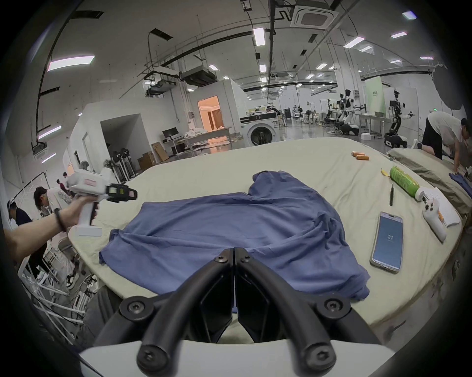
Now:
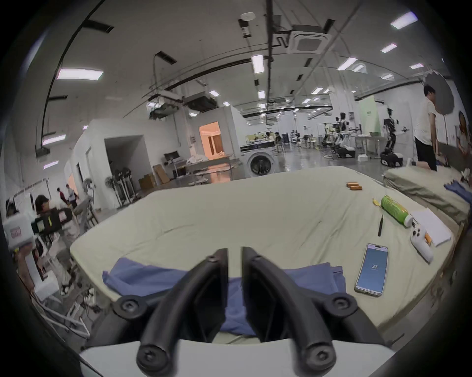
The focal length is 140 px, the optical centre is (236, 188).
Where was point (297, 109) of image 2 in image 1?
[300, 84]
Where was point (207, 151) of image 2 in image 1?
[206, 126]
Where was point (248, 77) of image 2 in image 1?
[249, 50]
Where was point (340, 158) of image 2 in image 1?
[343, 135]
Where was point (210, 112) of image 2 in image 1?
[209, 86]
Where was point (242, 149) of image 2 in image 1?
[242, 120]
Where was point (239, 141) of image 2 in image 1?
[240, 114]
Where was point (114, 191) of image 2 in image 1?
[113, 173]
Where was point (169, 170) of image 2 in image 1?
[168, 147]
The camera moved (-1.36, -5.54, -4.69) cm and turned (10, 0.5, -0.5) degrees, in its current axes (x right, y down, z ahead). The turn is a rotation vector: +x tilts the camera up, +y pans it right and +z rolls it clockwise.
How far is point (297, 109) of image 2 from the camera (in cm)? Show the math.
In image 1: (300, 84)
Lens distortion: too large to triangulate
Depth by eye ≈ 709.3 cm
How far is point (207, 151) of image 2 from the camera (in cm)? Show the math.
In image 1: (206, 126)
Lens distortion: too large to triangulate
Depth by eye ≈ 756.4 cm
